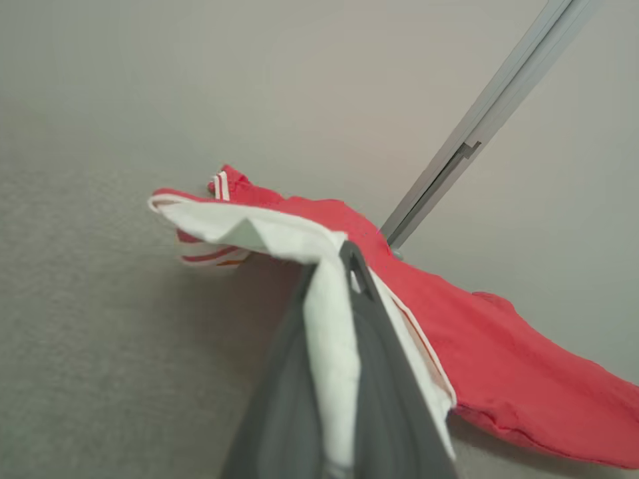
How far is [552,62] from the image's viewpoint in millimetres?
457

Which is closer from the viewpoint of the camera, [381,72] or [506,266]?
[381,72]

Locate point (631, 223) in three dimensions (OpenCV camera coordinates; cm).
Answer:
(62.7, -3.0, 59.0)

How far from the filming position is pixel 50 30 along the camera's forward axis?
18.89 inches

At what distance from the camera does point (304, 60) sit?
480mm

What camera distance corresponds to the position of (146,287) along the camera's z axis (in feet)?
0.660

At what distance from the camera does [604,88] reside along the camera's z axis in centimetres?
46.8

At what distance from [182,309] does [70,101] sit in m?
0.536

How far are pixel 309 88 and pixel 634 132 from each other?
562 millimetres

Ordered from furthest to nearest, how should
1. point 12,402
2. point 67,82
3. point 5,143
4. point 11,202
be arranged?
point 67,82
point 5,143
point 11,202
point 12,402

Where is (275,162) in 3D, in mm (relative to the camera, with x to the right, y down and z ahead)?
(-74, -135, 570)

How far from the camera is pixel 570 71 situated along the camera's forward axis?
46.0cm

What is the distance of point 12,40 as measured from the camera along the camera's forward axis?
0.489 meters

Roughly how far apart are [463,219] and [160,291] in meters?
0.561

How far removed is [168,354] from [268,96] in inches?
17.41

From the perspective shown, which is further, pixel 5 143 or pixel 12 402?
pixel 5 143

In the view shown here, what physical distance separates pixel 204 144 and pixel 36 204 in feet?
1.228

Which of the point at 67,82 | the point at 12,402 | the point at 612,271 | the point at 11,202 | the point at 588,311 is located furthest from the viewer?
the point at 588,311

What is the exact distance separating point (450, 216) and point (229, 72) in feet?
1.502

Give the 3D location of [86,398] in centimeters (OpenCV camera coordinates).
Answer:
(-9.9, 6.8, 14.3)

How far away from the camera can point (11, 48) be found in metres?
0.497

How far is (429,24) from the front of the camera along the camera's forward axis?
442mm

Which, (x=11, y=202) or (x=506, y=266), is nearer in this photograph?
(x=11, y=202)
